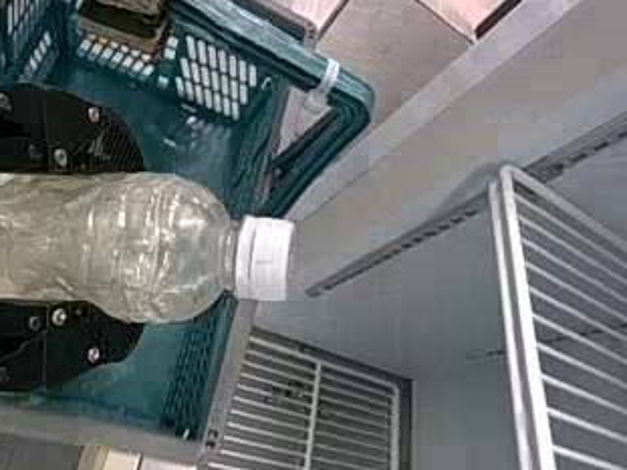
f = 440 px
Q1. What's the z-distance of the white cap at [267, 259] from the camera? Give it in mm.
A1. About 143mm.

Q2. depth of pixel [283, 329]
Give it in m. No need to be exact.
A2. About 0.64m.

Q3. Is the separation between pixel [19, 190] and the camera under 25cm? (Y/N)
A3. Y.

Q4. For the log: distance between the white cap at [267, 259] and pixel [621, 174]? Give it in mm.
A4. About 279mm.

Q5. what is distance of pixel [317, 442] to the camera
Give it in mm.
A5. About 661mm.

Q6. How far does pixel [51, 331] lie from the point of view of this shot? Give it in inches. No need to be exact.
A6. About 5in.

